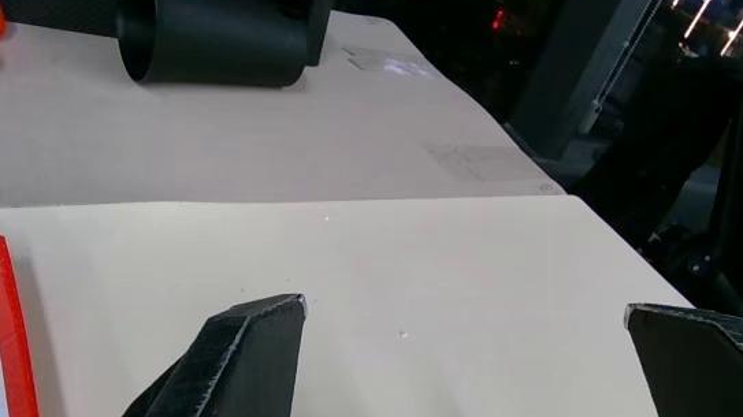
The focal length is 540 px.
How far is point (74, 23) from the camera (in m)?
0.340
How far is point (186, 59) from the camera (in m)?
0.345
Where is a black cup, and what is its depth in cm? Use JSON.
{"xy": [186, 32], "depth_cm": 33.5}
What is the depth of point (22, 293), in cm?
19.8
